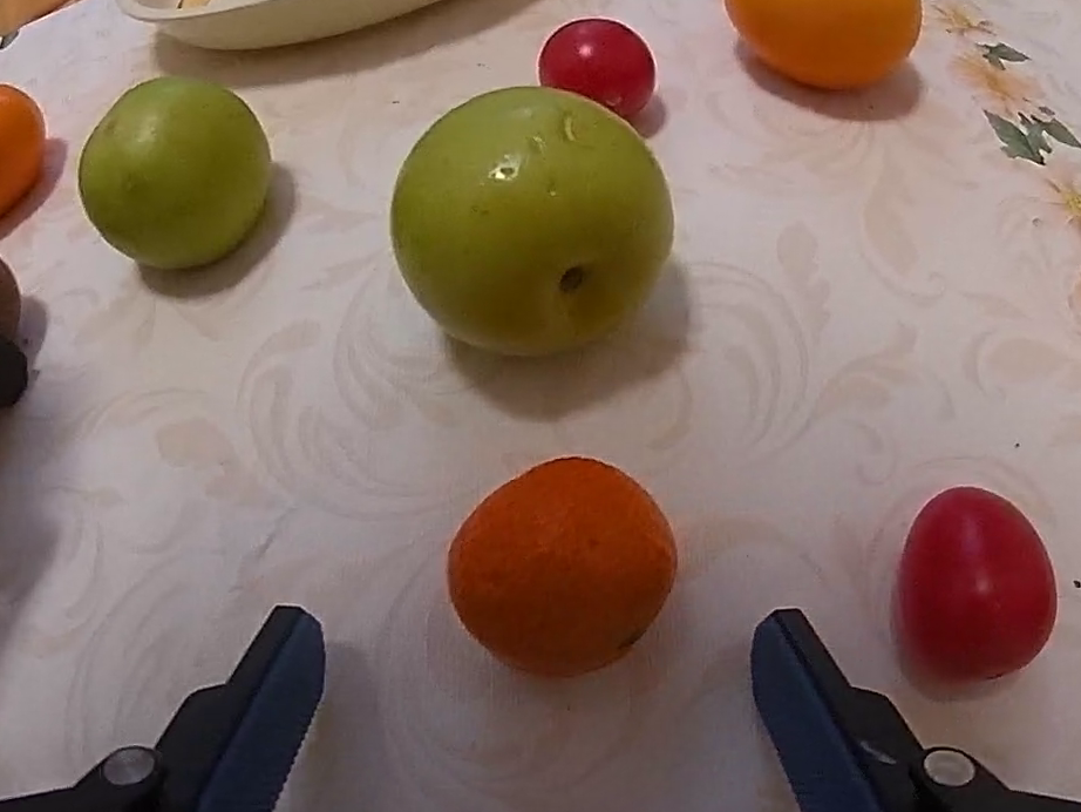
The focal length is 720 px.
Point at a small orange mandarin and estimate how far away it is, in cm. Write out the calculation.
Pixel: (561, 567)
Opposite edges: (489, 650), (637, 484)
Size in pixels = sqrt((637 - 489)^2 + (650 - 484)^2) = 222 px
Actual size ≈ 3.4 cm
Depth = focal length * actual size / size in pixels = 720 * 3.4 / 222 = 11.0 cm
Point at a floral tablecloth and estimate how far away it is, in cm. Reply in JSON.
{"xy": [884, 291], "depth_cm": 15.3}
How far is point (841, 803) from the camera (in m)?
0.075
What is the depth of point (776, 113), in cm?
18.4
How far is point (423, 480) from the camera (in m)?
0.143
